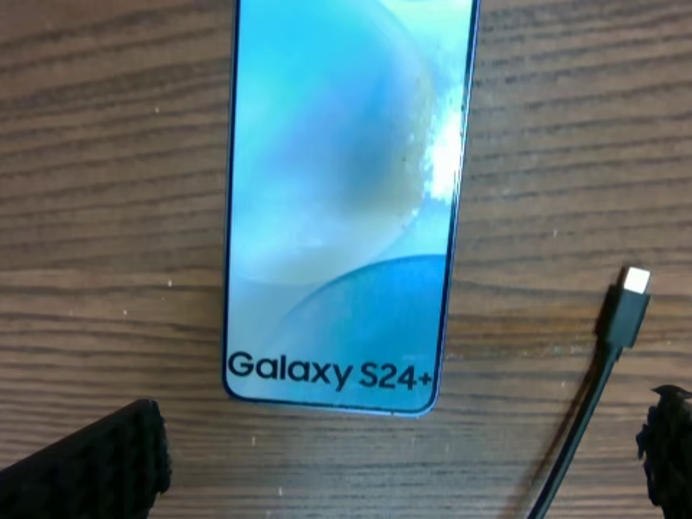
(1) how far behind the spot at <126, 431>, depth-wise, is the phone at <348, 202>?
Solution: Approximately 69 millimeters
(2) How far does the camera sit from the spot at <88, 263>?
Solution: Approximately 170 millimeters
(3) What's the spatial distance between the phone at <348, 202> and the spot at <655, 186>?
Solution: Approximately 105 millimeters
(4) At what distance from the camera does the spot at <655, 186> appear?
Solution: Approximately 151 millimeters
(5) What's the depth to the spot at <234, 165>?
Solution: Approximately 152 millimeters
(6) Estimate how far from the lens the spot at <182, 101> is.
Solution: Approximately 159 millimeters
